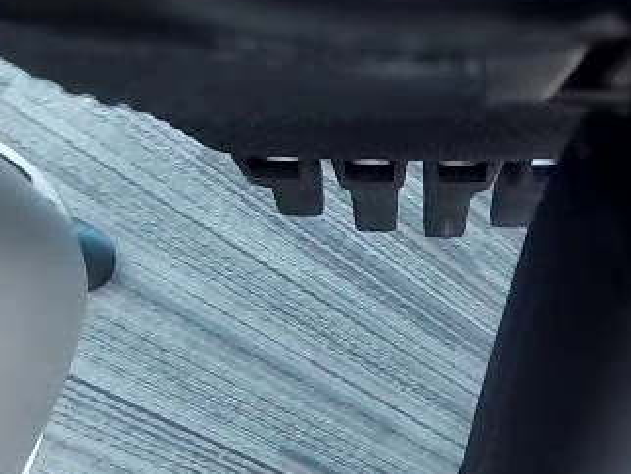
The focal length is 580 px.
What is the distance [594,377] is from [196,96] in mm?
50

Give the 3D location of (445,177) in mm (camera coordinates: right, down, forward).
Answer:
(26, -12, 113)

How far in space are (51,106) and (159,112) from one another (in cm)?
54.4

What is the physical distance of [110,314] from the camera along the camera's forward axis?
1.875 ft

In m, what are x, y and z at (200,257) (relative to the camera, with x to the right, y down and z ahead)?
(-0.109, 0.021, 0.596)

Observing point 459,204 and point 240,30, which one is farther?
point 459,204

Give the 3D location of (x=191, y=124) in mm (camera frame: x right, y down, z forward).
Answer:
(-16, -15, 83)

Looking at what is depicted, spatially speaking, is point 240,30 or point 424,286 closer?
point 240,30

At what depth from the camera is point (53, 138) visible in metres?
0.569

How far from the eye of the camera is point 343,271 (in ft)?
2.081

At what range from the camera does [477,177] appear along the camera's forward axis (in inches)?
4.37

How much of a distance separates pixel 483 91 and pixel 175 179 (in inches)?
22.02

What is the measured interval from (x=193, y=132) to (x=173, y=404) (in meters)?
0.538

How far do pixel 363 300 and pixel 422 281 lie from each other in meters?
0.075

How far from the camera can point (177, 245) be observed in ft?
1.940

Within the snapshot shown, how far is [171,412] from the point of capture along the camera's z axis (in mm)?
580

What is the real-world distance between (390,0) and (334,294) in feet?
1.932

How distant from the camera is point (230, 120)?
0.254 ft

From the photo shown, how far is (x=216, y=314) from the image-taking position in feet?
1.956

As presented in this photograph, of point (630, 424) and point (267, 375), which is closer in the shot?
point (630, 424)

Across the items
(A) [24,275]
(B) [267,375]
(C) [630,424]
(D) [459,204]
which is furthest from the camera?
(B) [267,375]

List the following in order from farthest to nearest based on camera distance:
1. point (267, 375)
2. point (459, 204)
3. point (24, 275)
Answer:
point (267, 375) > point (24, 275) > point (459, 204)

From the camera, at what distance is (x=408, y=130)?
0.076 meters
